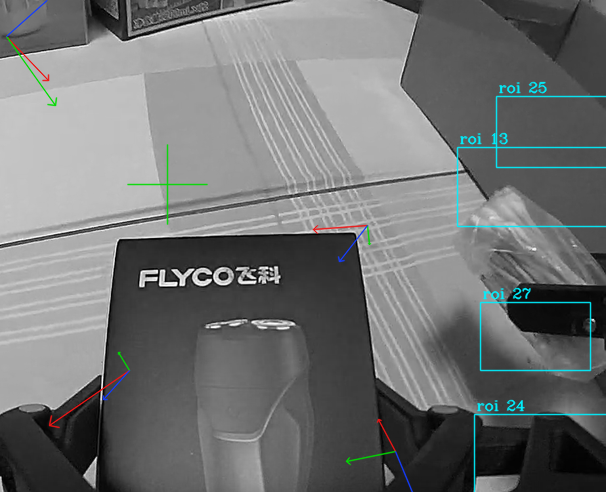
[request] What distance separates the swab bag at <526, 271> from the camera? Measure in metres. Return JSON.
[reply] {"result_m": 0.180}
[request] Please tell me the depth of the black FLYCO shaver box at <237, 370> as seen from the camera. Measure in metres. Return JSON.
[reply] {"result_m": 0.128}
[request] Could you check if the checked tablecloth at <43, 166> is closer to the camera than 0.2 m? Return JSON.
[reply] {"result": false}
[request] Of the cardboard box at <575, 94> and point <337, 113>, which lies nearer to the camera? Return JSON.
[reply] {"result": "cardboard box at <575, 94>"}
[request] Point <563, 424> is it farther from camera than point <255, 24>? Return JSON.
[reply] {"result": false}
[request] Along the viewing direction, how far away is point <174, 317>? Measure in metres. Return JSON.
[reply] {"result_m": 0.134}
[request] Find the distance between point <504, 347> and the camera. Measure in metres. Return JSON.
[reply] {"result_m": 0.287}
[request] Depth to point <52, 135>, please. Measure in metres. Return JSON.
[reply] {"result_m": 0.339}
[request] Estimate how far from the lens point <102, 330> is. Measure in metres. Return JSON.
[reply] {"result_m": 0.249}
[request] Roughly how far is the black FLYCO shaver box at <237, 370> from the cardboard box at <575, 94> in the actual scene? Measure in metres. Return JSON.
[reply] {"result_m": 0.263}
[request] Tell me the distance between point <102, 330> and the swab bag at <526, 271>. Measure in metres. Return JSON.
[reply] {"result_m": 0.212}
